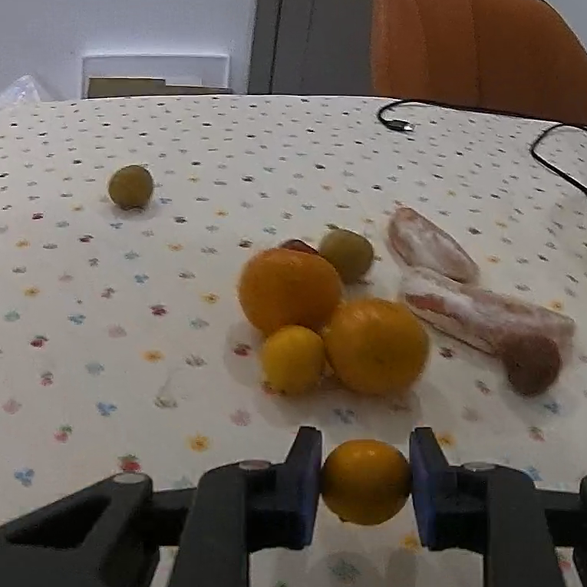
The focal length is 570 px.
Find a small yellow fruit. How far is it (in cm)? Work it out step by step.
Position in the image: (291, 356)
Opposite edges: (292, 326), (292, 394)
Span in pixels = 394 - 326 = 68 px
Physical span ≈ 2.6 cm
Depth = focal length × physical span / span in pixels = 570 × 2.6 / 68 = 21.8 cm
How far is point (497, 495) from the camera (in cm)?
9.3
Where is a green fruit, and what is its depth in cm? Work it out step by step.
Position in the image: (346, 248)
Opposite edges: (329, 231), (366, 272)
Span in pixels = √((366 - 329)² + (272 - 231)²) = 55 px
Physical span ≈ 2.8 cm
Depth = focal length × physical span / span in pixels = 570 × 2.8 / 55 = 29.0 cm
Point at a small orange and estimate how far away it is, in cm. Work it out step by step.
Position in the image: (282, 287)
Opposite edges: (238, 295), (341, 284)
Span in pixels = √((341 - 238)² + (295 - 284)²) = 104 px
Physical span ≈ 4.3 cm
Depth = focal length × physical span / span in pixels = 570 × 4.3 / 104 = 23.6 cm
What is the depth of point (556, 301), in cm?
30.6
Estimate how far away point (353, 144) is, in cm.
45.9
